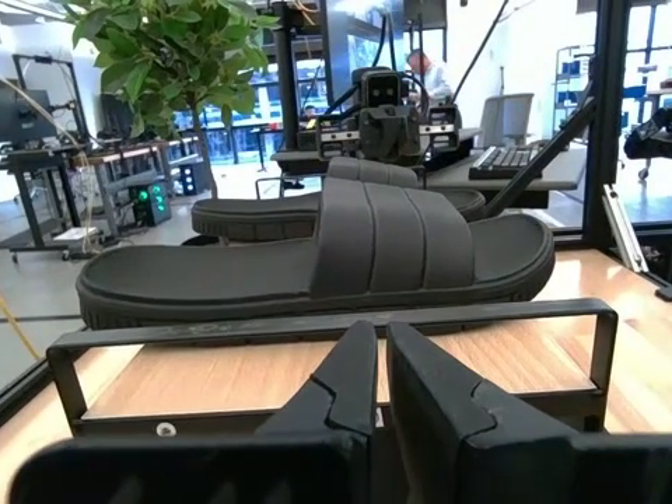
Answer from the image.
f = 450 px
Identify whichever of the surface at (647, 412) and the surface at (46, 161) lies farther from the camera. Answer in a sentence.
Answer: For the surface at (647, 412) versus the surface at (46, 161), the deeper object is the surface at (46, 161).
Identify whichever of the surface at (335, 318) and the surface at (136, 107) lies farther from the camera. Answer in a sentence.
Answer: For the surface at (335, 318) versus the surface at (136, 107), the deeper object is the surface at (136, 107).
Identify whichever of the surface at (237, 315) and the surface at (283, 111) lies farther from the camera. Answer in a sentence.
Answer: For the surface at (237, 315) versus the surface at (283, 111), the deeper object is the surface at (283, 111).
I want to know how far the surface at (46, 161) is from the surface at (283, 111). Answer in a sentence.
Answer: distance from the surface at (46, 161) to the surface at (283, 111) is roughly 3083 millimeters
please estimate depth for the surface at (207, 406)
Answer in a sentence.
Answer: Looking through the camera, the surface at (207, 406) is about 160 millimeters away.
